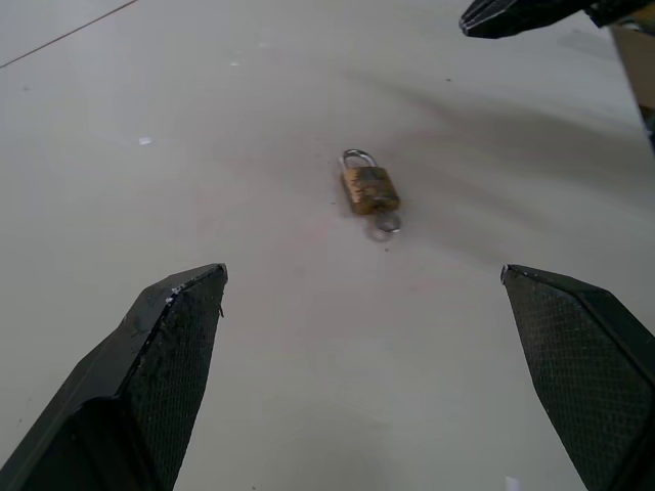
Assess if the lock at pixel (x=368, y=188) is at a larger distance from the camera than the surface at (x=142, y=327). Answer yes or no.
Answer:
yes
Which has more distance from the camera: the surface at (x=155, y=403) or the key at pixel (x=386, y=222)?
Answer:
key at pixel (x=386, y=222)
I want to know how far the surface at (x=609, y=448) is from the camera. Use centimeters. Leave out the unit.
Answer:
6.3
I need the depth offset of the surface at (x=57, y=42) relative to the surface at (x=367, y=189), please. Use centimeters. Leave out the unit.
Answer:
6.2
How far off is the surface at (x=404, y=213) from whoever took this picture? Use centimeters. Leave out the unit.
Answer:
19.2
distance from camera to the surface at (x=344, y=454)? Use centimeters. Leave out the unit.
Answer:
9.8
